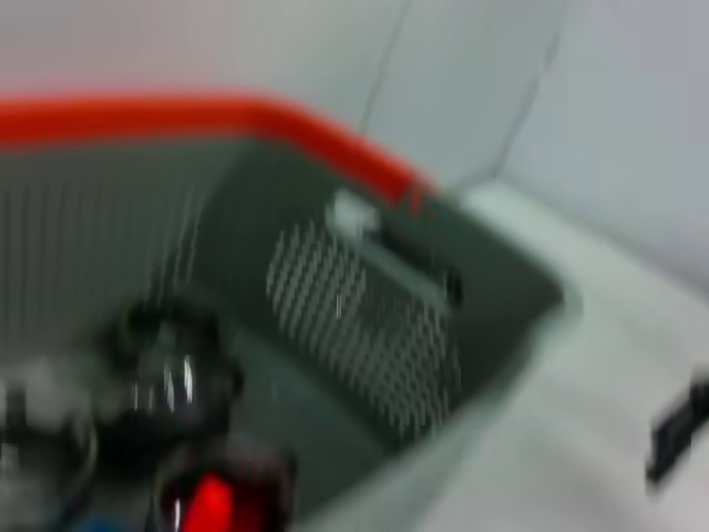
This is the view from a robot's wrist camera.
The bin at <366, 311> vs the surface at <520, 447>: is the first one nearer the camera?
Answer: Yes.
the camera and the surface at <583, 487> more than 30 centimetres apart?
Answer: Yes.
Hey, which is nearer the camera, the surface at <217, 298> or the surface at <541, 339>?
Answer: The surface at <541, 339>.
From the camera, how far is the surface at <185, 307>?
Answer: 47.9 centimetres.
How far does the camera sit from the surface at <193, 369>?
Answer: 43.8 centimetres.
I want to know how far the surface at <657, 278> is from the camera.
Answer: 85.4 centimetres.
